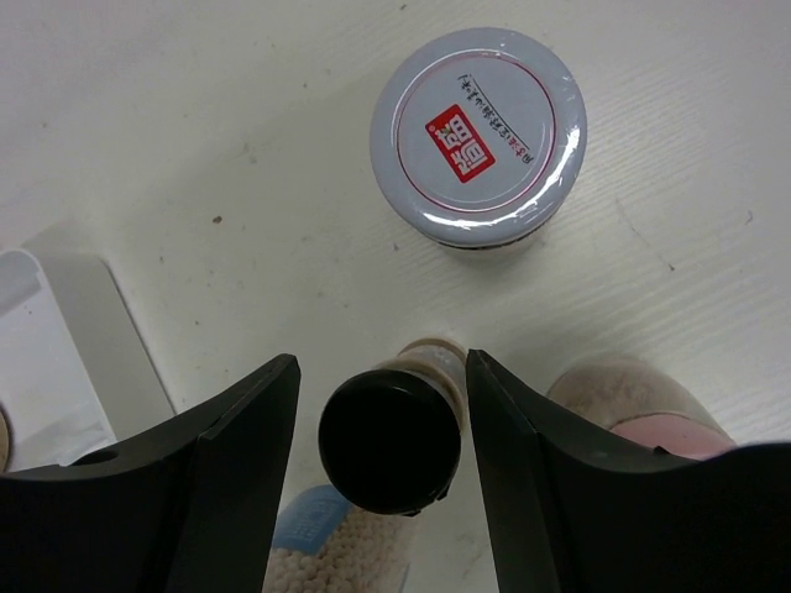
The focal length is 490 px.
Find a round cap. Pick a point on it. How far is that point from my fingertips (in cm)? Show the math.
Where the fingertips would meet: at (381, 363), depth ≈ 14.9 cm
Round cap: at (478, 129), depth ≈ 13.6 cm
Ahead = object depth − fingertip depth = 13.6 − 14.9 = -1.3 cm
Right of the fingertips ≈ 2.8 cm
Down from the fingertips ≈ -6.8 cm
Total distance = √(ahead² + right² + down²) = √((-1.3)² + 2.8² + (-6.8)²) = 7.5 cm
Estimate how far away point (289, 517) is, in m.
0.18
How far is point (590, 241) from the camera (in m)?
0.22
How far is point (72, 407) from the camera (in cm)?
27.9
